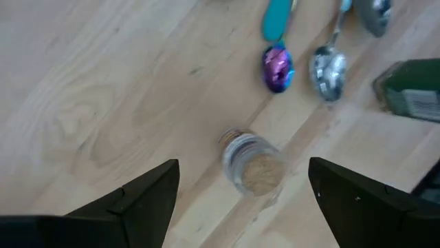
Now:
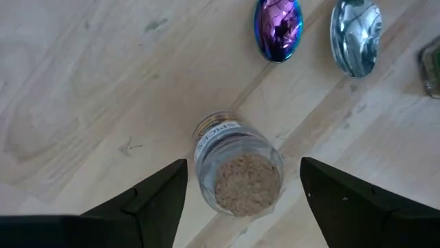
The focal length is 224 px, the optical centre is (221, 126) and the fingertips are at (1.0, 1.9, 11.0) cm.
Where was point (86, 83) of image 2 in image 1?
[148, 110]
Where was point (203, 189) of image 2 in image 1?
[233, 177]
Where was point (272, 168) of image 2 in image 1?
[278, 162]
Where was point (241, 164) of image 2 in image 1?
[259, 160]
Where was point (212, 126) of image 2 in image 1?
[235, 137]
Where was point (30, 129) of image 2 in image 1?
[107, 144]
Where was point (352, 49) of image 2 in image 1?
[326, 84]
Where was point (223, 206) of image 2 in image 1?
[247, 188]
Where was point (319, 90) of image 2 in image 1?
[306, 110]
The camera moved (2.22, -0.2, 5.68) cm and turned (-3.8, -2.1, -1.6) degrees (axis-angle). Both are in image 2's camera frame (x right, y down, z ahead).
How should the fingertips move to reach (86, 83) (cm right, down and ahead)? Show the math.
In image 1: (148, 110)
Lens distortion: small
With the camera's turn undone = (148, 110) rotated by (3.8, 2.1, 1.6) degrees = (157, 93)
Disparity in x = 157 - 86 = 71 px
Pixels from centre = 157 - 221 = -64 px
Depth = (focal length * move right - pixels from centre * move ahead) / disparity = (224 * 2.22 - (-64) * 5.68) / 71 = (497.28 - (-363.52)) / 71 = 860.8 / 71 = 12.1 cm
Right of the camera = (x - centre x) * depth / focal length = (86 - 221) * 12.1 / 224 = -7.3 cm
Down from the camera = (y - centre y) * depth / focal length = (83 - 126) * 12.1 / 224 = -2.3 cm
Offset = (right, down, depth) - fingertips = (-7.3, -2.3, 12.1) - (1.0, 1.9, 11.0) = (-8.3, -4.2, 1.1) cm
Between the fingers? no
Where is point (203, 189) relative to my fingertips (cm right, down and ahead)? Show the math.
In image 1: (233, 177)
Lens distortion: small
With the camera's turn undone = (233, 177) rotated by (3.8, 2.1, 1.6) degrees = (240, 162)
Disparity in x = 240 - 203 = 37 px
Pixels from centre = 240 - 221 = 19 px
Depth = (focal length * move right - pixels from centre * move ahead) / disparity = (224 * 2.22 - 19 * 5.68) / 37 = (497.28 - 107.92) / 37 = 389.36 / 37 = 10.5 cm
Right of the camera = (x - centre x) * depth / focal length = (203 - 221) * 10.5 / 224 = -0.8 cm
Down from the camera = (y - centre y) * depth / focal length = (189 - 126) * 10.5 / 224 = 3.0 cm
Offset = (right, down, depth) - fingertips = (-0.8, 3.0, 10.5) - (1.0, 1.9, 11.0) = (-1.8, 1.1, -0.5) cm
Between the fingers? yes
